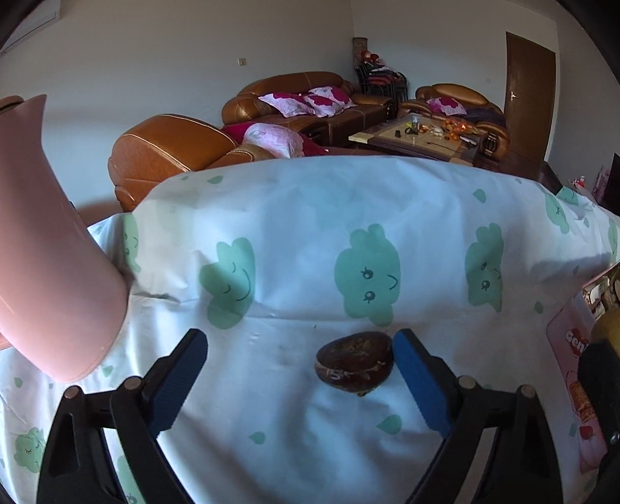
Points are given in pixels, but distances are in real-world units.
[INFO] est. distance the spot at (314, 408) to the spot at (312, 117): 213.3 centimeters.
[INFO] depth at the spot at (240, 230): 16.4 centimeters.
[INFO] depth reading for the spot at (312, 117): 186.3 centimeters.
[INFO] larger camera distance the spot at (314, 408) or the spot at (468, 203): The spot at (468, 203).
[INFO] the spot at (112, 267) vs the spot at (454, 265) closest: The spot at (454, 265).
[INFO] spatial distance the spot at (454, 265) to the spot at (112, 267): 28.1 centimeters.
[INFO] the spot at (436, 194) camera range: 15.7 centimeters.
